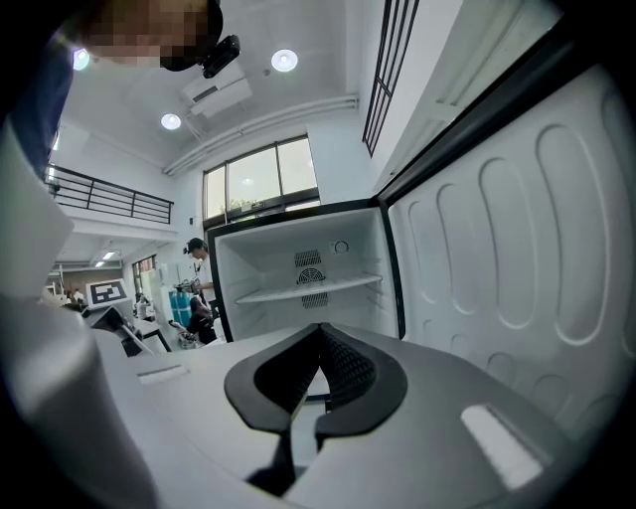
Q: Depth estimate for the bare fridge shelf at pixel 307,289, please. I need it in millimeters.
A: 349 mm
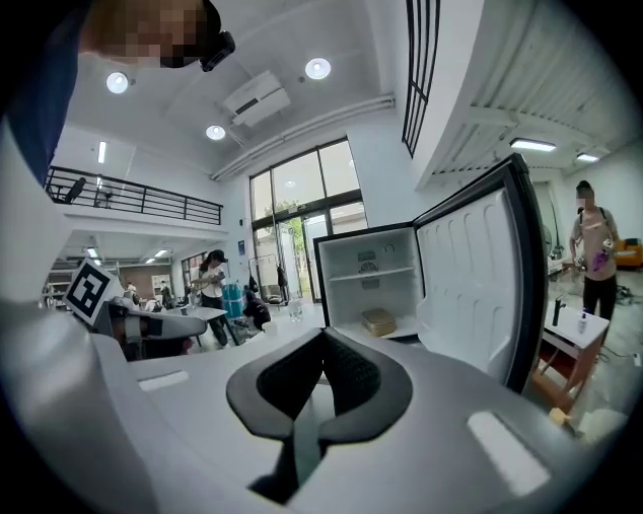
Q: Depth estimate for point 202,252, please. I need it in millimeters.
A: 4829 mm
